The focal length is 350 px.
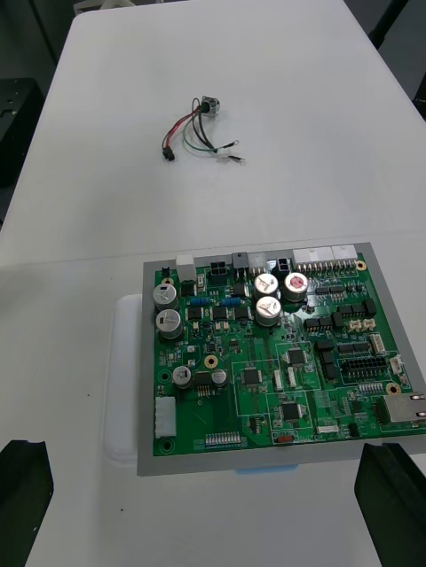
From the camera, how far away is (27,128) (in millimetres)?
1817

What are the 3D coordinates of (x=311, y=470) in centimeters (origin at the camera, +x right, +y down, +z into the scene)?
(10.0, 18.0, 33.3)

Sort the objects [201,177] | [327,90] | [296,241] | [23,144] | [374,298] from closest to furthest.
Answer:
[374,298], [296,241], [201,177], [327,90], [23,144]

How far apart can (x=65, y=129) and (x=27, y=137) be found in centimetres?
140.9

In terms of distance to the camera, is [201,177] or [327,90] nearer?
[201,177]

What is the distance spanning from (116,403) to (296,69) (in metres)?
0.763

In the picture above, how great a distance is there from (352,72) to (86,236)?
636 millimetres

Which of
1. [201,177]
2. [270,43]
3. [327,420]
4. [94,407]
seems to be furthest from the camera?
[270,43]

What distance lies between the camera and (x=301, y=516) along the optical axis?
314mm

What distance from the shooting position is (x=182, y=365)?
0.246 metres

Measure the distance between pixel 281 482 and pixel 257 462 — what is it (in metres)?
0.148

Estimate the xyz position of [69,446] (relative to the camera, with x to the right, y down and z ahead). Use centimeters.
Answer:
(-14.1, 16.5, 35.3)

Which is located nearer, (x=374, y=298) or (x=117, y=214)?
(x=374, y=298)

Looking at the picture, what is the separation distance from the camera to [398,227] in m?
0.484

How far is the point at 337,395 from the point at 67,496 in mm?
273

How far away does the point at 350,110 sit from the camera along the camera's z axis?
25.24 inches

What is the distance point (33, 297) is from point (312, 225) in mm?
393

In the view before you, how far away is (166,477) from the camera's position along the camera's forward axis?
33.7 cm

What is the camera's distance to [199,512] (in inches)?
12.60

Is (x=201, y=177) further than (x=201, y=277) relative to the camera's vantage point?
Yes

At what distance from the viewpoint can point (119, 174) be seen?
1.905 ft

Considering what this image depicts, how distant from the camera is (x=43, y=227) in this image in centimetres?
52.5

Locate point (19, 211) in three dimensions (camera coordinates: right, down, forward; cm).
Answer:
(-29.8, -11.6, 54.7)
